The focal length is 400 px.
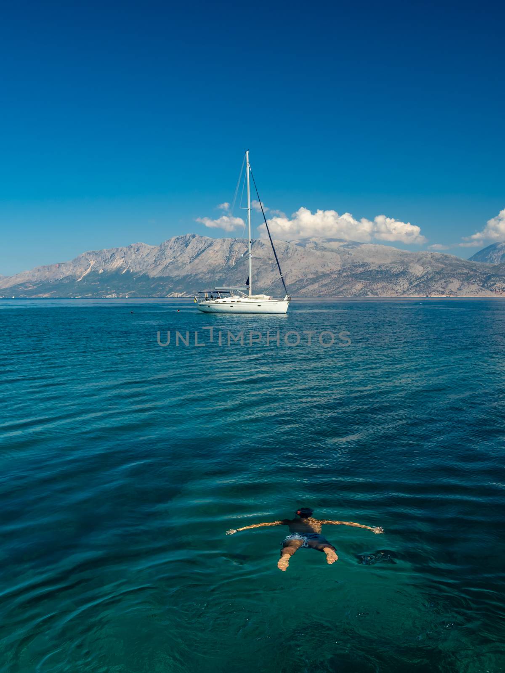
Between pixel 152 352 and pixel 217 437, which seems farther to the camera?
pixel 152 352

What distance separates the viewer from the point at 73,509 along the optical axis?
11.7m

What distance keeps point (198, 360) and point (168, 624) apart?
32.9 m

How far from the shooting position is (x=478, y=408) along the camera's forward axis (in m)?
22.3

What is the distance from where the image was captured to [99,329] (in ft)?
247

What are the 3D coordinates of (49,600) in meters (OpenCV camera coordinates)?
(-4.06, 5.26, 8.00)

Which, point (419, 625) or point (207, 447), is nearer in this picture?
point (419, 625)

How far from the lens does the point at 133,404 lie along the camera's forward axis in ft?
76.1

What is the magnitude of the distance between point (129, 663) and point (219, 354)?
37.4 m

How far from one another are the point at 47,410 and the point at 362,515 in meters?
17.9

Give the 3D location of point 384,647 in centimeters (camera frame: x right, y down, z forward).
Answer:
(221, 522, 673)

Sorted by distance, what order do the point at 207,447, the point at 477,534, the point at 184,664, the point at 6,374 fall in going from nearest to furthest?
the point at 184,664 < the point at 477,534 < the point at 207,447 < the point at 6,374

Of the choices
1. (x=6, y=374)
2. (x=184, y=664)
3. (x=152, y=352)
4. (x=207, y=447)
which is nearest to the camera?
(x=184, y=664)

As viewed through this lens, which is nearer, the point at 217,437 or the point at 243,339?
the point at 217,437

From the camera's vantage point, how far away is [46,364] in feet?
121

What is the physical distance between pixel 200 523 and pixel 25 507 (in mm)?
5362

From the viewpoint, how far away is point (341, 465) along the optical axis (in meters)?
14.8

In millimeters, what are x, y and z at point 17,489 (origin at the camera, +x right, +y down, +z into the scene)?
(-7620, 4973, 13008)

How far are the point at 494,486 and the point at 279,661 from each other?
393 inches

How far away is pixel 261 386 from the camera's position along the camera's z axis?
28.2 meters

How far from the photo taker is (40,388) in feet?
89.2

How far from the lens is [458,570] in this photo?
8.87 m

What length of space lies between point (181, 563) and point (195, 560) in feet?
1.10
